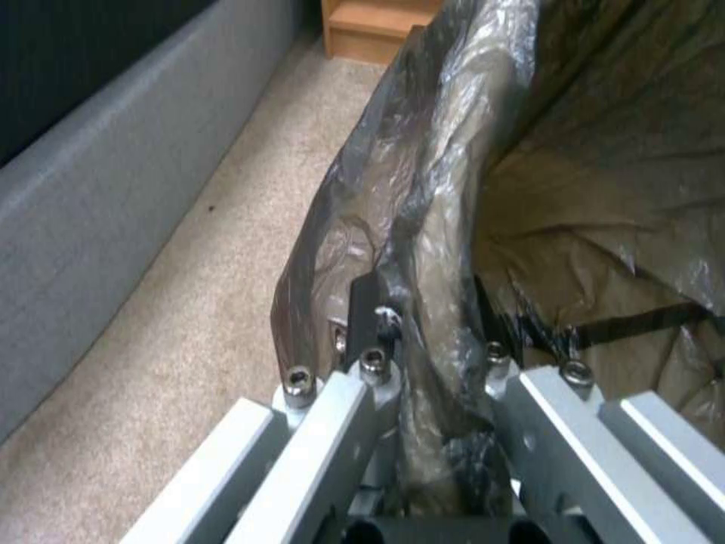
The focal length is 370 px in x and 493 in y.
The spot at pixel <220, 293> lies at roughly 20.3 in from the camera.
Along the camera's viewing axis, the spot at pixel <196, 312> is 19.7 in out.
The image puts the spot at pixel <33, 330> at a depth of 15.8 in.
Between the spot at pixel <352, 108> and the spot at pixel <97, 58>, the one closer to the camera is the spot at pixel <97, 58>.
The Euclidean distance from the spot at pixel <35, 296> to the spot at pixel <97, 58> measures 8.4 in.
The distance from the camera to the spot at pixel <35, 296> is 15.5 in.
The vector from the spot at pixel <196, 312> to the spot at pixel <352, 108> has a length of 17.1 in.
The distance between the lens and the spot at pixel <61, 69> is 15.2 in.
